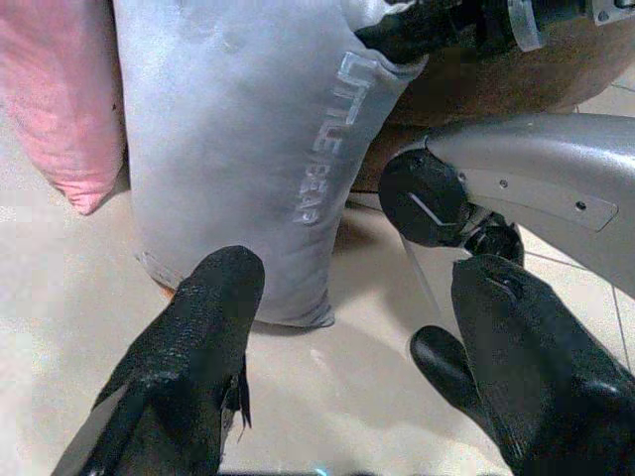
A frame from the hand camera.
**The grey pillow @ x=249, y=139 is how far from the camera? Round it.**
13 inches or so.

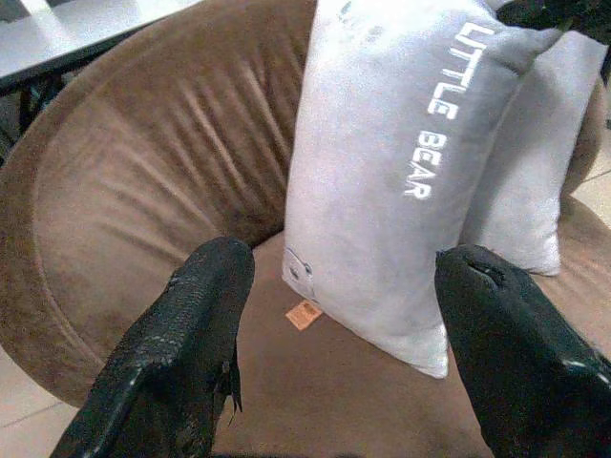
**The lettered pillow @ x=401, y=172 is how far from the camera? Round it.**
14 inches or so.

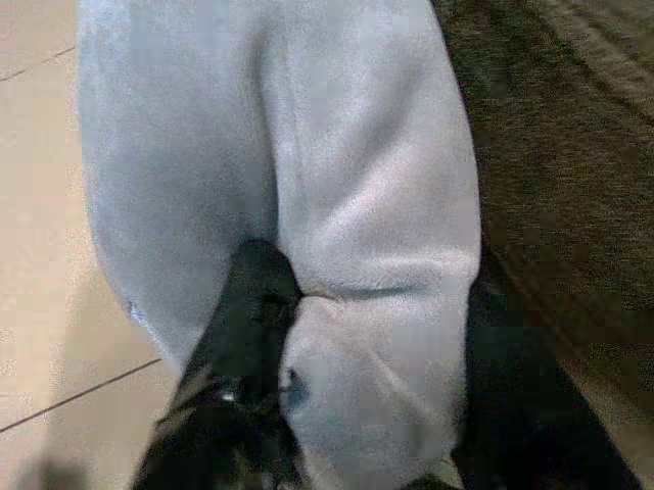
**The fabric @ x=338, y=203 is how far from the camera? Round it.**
3 inches or so.

